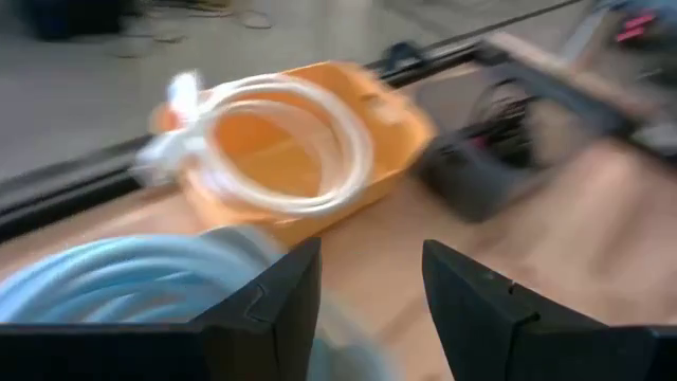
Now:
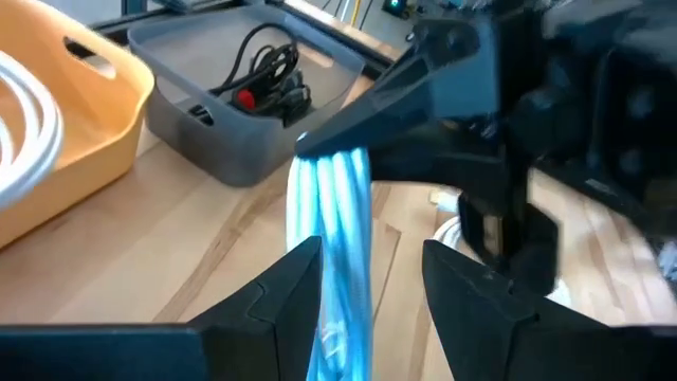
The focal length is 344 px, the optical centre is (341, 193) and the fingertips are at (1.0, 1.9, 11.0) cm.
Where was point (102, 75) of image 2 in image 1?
[384, 124]
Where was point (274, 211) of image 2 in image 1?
[498, 251]
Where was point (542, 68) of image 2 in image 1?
out of view
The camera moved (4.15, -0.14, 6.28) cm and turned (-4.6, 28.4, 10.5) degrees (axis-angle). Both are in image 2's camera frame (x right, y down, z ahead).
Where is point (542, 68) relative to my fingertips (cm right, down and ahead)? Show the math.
In image 1: out of view, so can't triangulate
Depth by eye ≈ 12.4 cm
Right of the camera = (x - centre x) × depth / focal length = (542 - 341) × 12.4 / 344 = 7.2 cm
Down from the camera = (y - centre y) × depth / focal length = (68 - 193) × 12.4 / 344 = -4.5 cm
From the fingertips = (right, down, depth) - fingertips = (7.2, -4.5, 12.4) - (1.0, 1.9, 11.0) = (6.2, -6.4, 1.4) cm
Would the fingertips close on that exact spot? no
